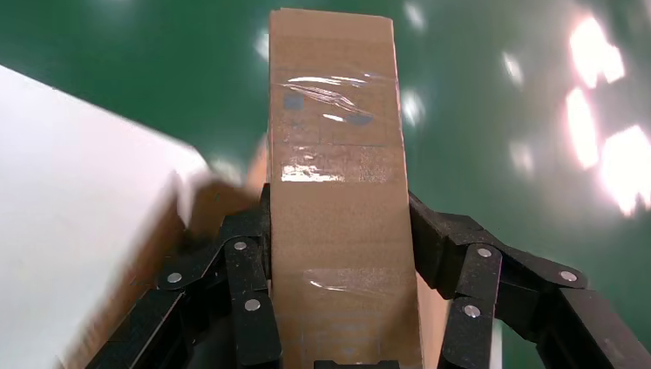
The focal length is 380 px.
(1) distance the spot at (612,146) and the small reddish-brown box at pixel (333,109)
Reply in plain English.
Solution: Taking depth into account, the spot at (612,146) and the small reddish-brown box at pixel (333,109) are 0.745m apart.
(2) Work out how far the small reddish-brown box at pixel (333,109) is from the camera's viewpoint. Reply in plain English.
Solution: From where the picture was taken, the small reddish-brown box at pixel (333,109) is about 0.146m away.
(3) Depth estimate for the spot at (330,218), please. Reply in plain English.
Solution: The scene depth at the spot at (330,218) is 0.137m.
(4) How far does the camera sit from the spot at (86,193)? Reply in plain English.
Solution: The camera sees the spot at (86,193) at a depth of 0.482m.
